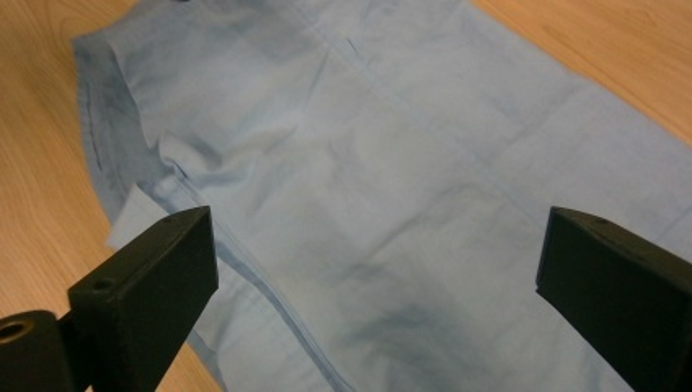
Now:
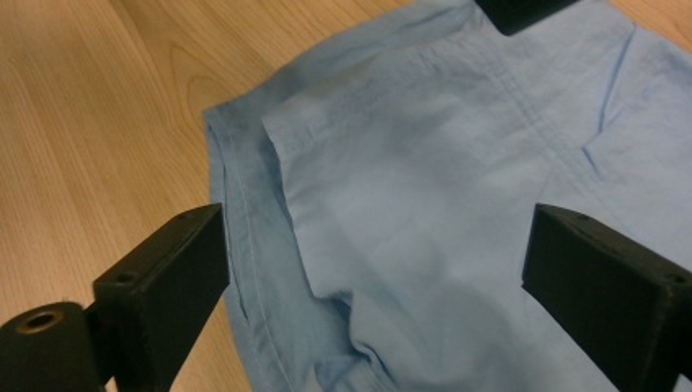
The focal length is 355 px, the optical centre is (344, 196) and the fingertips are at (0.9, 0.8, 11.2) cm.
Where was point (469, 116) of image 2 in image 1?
[265, 23]
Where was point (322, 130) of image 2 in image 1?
[148, 35]
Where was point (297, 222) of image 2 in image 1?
[140, 105]
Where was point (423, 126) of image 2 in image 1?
[230, 31]
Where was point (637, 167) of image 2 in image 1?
[388, 49]
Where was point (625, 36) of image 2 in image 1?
out of view
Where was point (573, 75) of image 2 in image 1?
out of view
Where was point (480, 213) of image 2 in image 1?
[273, 86]
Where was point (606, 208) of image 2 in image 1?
[363, 77]
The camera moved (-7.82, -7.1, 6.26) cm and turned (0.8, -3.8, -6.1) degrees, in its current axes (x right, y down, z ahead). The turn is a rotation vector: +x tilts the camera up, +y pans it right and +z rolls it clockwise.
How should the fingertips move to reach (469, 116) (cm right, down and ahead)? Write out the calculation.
Match in image 1: (265, 23)
Lens distortion: small
With the camera's turn undone = (265, 23) rotated by (-0.8, 3.8, 6.1) degrees = (308, 25)
Shift in x = 308 − 469 = -161 px
Pixels from centre = 308 − 344 = -36 px
Depth = (focal length × move right − pixels from centre × move ahead) ÷ shift = (355 × (-7.82) − (-36) × 6.26) ÷ (-161) = (-2776.1 − (-225.36)) ÷ (-161) = -2550.74 ÷ (-161) = 15.8 cm
Right of the camera = (x − centre x) × depth ÷ focal length = (469 − 344) × 15.8 ÷ 355 = 5.6 cm
Down from the camera = (y − centre y) × depth ÷ focal length = (116 − 196) × 15.8 ÷ 355 = -3.6 cm
From the fingertips = (right, down, depth) − fingertips = (5.6, -3.6, 15.8) − (0.9, 0.8, 11.2) = (4.7, -4.4, 4.6) cm
Between the fingers? no
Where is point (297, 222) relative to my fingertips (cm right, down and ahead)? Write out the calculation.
Match in image 1: (140, 105)
Lens distortion: small
With the camera's turn undone = (140, 105) rotated by (-0.8, 3.8, 6.1) degrees = (181, 94)
Shift in y = 94 − 222 = -128 px
Pixels from centre = 94 − 196 = -102 px
Depth = (focal length × move down − pixels from centre × move ahead) ÷ shift = (355 × (-7.1) − (-102) × 6.26) ÷ (-128) = (-2520.5 − (-638.52)) ÷ (-128) = -1881.98 ÷ (-128) = 14.7 cm
Right of the camera = (x − centre x) × depth ÷ focal length = (297 − 344) × 14.7 ÷ 355 = -1.9 cm
Down from the camera = (y − centre y) × depth ÷ focal length = (222 − 196) × 14.7 ÷ 355 = 1.1 cm
From the fingertips = (right, down, depth) − fingertips = (-1.9, 1.1, 14.7) − (0.9, 0.8, 11.2) = (-2.8, 0.3, 3.5) cm
Between the fingers? no
